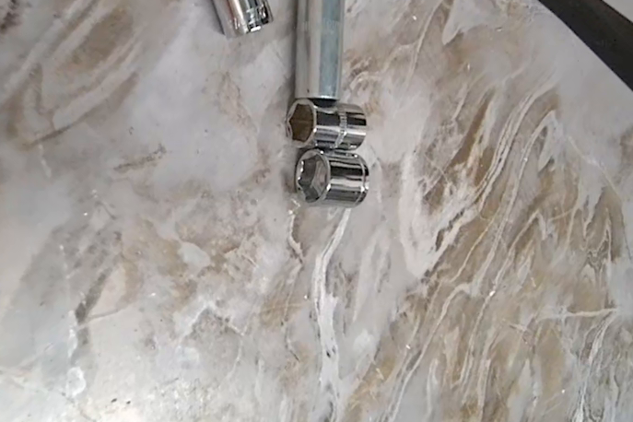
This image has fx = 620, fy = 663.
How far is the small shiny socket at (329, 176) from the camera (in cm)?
22.1
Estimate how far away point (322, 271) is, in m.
0.241
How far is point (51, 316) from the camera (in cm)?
18.5
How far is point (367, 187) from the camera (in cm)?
22.8
